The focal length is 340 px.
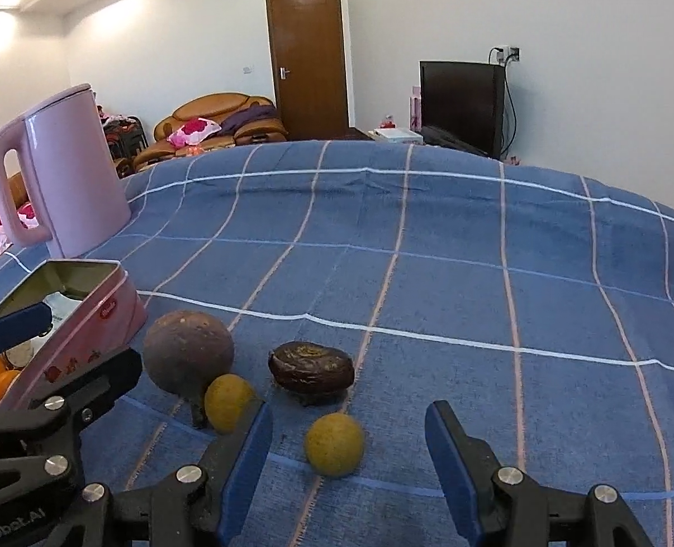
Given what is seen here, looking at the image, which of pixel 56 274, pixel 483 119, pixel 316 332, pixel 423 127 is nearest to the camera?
pixel 316 332

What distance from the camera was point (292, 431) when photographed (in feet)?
0.49

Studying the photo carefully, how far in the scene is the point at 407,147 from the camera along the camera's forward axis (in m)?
0.32

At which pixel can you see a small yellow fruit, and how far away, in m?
(335, 444), 0.123 m

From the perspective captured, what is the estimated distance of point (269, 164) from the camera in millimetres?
354

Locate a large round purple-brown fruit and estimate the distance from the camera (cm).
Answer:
(189, 351), 14.9 cm

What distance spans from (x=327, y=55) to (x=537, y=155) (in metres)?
3.33

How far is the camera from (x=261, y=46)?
3.34 metres

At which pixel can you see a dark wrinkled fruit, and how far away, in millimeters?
(312, 366), 152 millimeters

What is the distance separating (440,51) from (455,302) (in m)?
2.19

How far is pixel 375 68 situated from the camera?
2.93 metres

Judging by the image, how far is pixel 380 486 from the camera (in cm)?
12.2

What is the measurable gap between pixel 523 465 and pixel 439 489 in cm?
4.1

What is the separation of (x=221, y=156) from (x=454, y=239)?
287mm

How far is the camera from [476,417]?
5.71 inches

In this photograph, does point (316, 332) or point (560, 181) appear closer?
point (316, 332)

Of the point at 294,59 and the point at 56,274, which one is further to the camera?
the point at 294,59

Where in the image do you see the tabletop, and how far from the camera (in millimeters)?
[454,268], 250 millimeters

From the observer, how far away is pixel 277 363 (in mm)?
155

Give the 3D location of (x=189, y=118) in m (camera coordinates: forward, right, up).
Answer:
(3.160, -1.559, 1.694)

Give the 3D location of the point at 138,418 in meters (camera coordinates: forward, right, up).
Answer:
(0.155, -0.111, -0.076)
